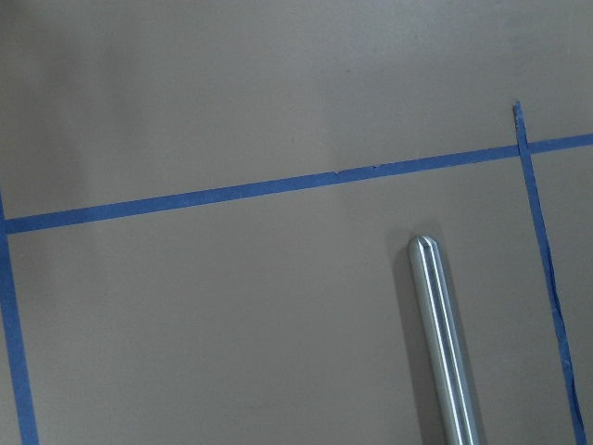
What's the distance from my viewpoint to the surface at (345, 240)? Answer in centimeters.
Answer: ~32.8 centimeters
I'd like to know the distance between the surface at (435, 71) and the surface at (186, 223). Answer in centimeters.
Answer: ~23.5 centimeters
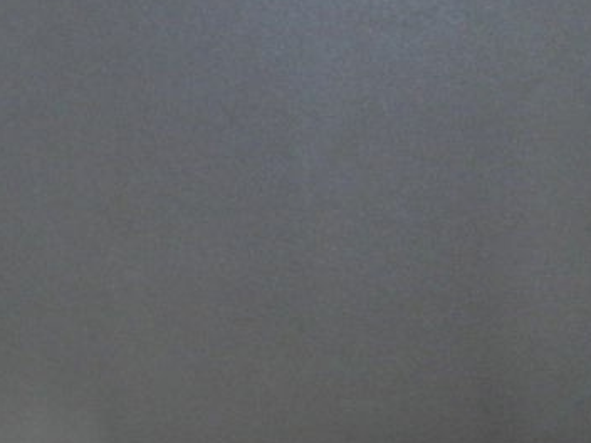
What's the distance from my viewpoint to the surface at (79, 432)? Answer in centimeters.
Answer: ~21.8 centimeters
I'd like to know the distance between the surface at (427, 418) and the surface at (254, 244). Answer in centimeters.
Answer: ~7.1 centimeters
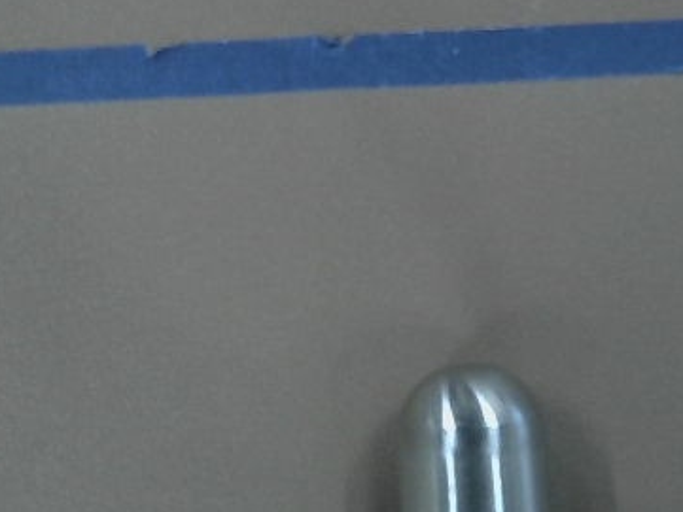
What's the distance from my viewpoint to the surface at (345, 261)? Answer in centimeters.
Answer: ~15.9 centimeters
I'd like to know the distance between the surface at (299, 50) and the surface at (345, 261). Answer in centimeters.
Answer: ~3.9 centimeters
